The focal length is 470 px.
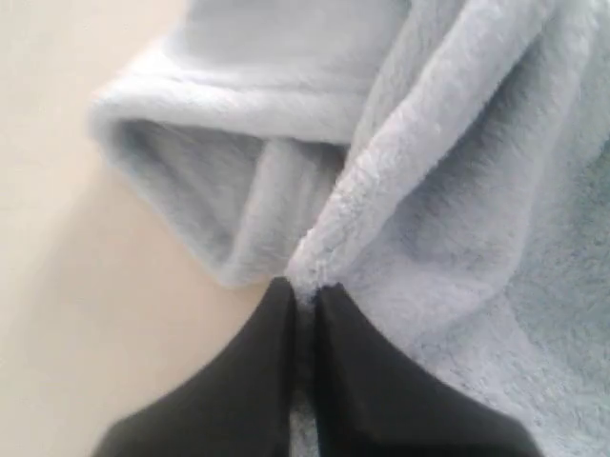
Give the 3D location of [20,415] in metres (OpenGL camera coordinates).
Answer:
(-0.113, -0.084, -0.190)

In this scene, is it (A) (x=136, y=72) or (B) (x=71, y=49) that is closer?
(A) (x=136, y=72)

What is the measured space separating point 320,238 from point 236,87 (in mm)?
86

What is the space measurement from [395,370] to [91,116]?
16.7 cm

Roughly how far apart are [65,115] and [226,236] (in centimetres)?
10.8

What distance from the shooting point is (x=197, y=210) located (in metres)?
0.20

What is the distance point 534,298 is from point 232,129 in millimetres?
131

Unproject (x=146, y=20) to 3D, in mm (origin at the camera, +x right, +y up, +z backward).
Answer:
(-81, 97, -246)

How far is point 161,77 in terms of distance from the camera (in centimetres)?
19.0

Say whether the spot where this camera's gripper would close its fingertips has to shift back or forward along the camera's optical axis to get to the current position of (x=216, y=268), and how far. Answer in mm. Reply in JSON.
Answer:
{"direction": "forward", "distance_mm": 70}

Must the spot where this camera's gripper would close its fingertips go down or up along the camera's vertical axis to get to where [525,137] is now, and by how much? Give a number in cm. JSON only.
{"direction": "up", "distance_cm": 5.4}

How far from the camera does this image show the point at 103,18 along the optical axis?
249 millimetres

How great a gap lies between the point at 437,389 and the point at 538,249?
5.30 inches

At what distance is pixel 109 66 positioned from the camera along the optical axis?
23.9 centimetres

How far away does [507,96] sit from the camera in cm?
15.1

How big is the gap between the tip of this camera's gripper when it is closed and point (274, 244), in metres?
0.06

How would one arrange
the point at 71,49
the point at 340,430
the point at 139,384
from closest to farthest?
the point at 340,430, the point at 139,384, the point at 71,49

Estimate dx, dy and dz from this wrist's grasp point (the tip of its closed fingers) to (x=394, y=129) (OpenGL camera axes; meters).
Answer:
(0.024, 0.054, -0.012)

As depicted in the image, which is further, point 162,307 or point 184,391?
point 162,307

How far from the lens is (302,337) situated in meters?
0.12

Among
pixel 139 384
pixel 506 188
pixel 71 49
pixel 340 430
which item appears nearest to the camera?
pixel 340 430

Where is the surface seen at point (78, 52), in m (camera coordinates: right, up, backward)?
(-0.115, 0.079, -0.243)

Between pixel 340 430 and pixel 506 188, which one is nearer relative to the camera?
pixel 340 430

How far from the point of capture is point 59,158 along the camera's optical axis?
0.23 m

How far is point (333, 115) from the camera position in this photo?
0.556 ft

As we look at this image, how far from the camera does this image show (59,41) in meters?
0.25

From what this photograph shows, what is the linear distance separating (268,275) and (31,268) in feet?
0.36
